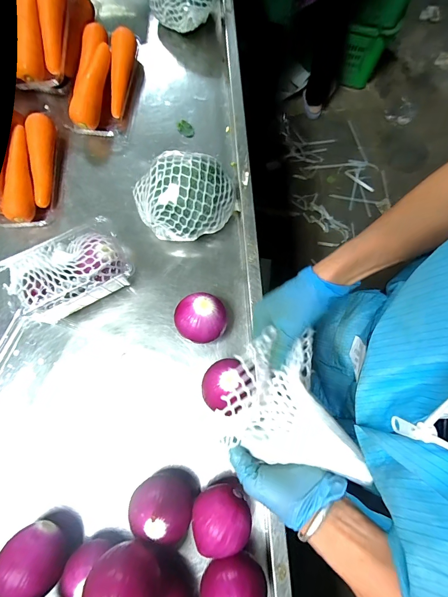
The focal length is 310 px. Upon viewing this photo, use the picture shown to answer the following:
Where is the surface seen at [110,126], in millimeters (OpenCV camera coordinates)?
(-206, -311, 563)

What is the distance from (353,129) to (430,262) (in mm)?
1530

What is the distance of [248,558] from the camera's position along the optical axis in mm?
382

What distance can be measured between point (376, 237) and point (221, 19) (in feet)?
1.88

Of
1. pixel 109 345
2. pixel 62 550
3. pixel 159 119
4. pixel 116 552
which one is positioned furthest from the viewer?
pixel 159 119

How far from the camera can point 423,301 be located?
0.22 meters

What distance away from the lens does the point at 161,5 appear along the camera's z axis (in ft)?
1.86

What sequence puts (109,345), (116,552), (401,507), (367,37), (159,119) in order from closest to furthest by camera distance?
1. (401,507)
2. (116,552)
3. (109,345)
4. (159,119)
5. (367,37)

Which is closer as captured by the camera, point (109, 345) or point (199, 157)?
point (199, 157)

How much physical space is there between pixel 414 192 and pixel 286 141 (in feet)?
4.15

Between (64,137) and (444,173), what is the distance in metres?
0.60

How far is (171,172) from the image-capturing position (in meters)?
0.43

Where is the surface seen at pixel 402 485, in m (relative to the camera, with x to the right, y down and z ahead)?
(0.111, 0.116, 0.193)

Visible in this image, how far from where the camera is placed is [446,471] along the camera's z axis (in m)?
0.16

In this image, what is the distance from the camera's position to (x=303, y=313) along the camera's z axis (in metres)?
0.34

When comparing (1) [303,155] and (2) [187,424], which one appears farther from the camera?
(1) [303,155]

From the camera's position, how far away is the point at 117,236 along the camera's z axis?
458 mm

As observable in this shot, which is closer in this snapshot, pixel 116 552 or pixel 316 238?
pixel 116 552

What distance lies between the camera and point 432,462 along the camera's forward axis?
6.68 inches

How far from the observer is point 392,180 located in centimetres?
143.1

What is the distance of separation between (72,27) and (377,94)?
4.663ft

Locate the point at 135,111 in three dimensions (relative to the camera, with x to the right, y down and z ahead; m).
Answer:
(-0.165, -0.350, 0.584)

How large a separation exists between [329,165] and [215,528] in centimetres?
147.9
